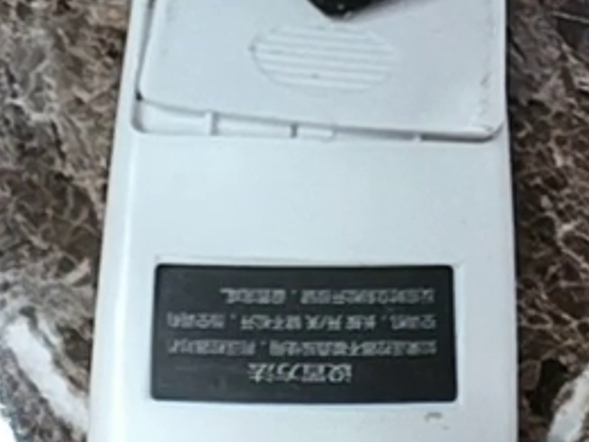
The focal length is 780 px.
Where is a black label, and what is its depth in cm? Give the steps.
Location: (248, 334)
Edge pixels: (155, 334), (454, 337)
Size in the image = sqrt((454 - 155)**2 + (337 - 334)**2) = 299 px
Real size ~ 3.6 cm
Depth = focal length * real size / size in the image = 780 * 3.6 / 299 = 9.4 cm
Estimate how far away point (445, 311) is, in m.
0.091
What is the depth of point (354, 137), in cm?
9.8
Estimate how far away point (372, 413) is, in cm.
8.6
